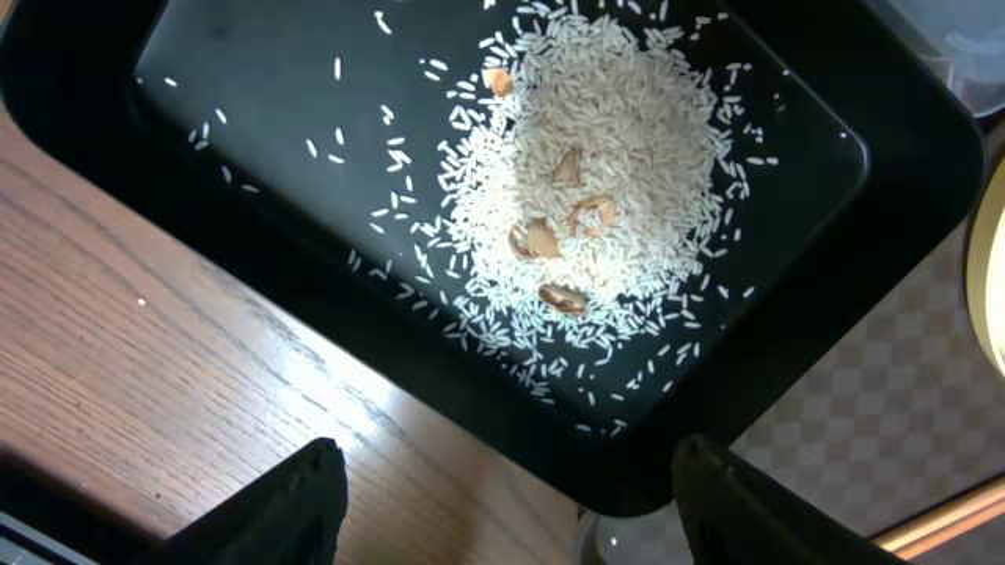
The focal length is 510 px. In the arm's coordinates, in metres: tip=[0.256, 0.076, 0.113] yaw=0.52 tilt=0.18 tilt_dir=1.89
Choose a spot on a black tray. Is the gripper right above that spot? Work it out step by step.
Black tray: pixel (888, 181)
Going straight down, the gripper lands at: (494, 284)
Error right in the picture ≈ 0.151 m
Error up in the picture ≈ 0.044 m
Picture right, in the arm's axes = (cos(yaw), sin(yaw)) = (cos(0.52), sin(0.52)) = (0.868, 0.497)
Picture up, in the arm's axes = (-sin(yaw), cos(yaw)) = (-0.497, 0.868)
Move = error right · picture right + error up · picture up = 0.151 · (0.868, 0.497) + 0.044 · (-0.497, 0.868) = (0.109, 0.113) m
Goal = tip + move = (0.256, 0.076) + (0.109, 0.113) = (0.365, 0.189) m
Length of the move = √(0.109² + 0.113²) = 0.157 m
Lined up (within 0.02 m)? 0.157 ≥ 0.02, so no
